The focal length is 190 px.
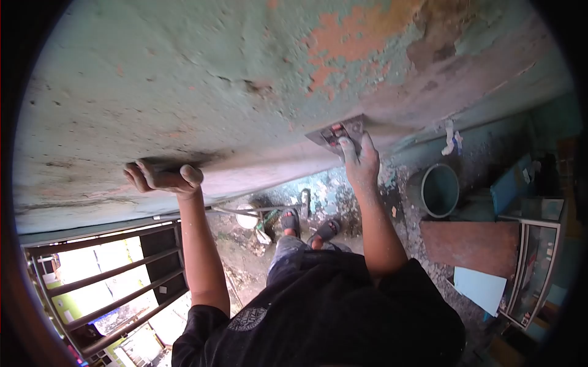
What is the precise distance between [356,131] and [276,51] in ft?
0.726

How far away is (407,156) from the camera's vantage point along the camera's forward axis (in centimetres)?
133.1

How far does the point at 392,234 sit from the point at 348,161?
18.3 centimetres

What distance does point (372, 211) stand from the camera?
338 millimetres

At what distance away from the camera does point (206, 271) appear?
0.302 m

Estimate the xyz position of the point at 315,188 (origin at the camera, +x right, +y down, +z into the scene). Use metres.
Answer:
(0.107, 0.071, 1.422)

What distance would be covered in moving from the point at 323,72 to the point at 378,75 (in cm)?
5.9

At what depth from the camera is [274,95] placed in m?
0.152

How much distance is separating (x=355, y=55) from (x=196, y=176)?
0.245 m

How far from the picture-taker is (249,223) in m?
1.374

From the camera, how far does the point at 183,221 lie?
0.992 ft

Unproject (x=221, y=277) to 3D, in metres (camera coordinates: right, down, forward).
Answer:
(-0.171, 0.212, 0.339)

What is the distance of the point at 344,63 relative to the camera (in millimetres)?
124

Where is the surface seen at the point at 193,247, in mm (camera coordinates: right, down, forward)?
(-206, 131, 301)

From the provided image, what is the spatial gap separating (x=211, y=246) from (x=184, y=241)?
0.057 metres

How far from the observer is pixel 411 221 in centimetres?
131.4

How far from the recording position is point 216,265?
0.328m

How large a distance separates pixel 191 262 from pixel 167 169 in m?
0.200
